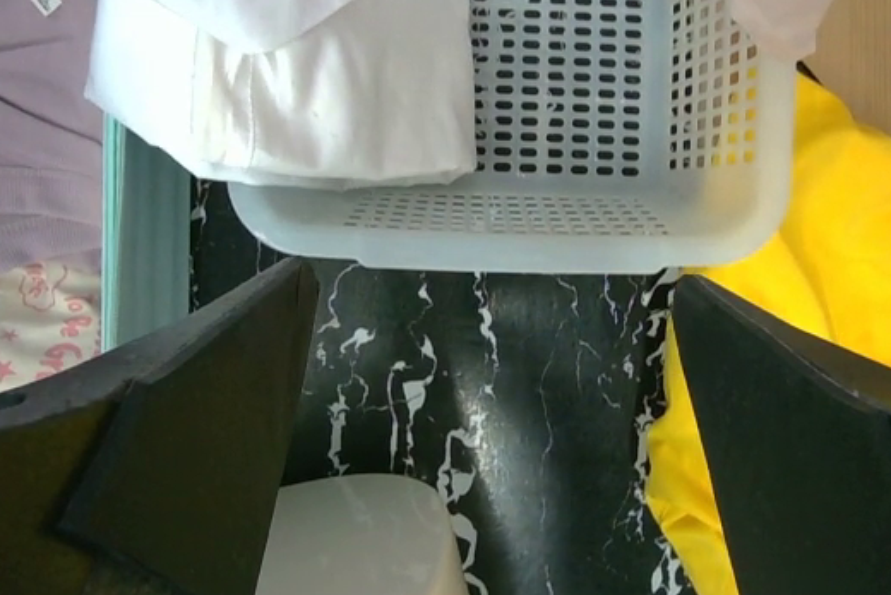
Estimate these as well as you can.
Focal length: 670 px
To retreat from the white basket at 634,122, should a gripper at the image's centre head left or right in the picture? left
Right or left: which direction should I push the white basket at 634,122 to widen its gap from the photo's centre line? right
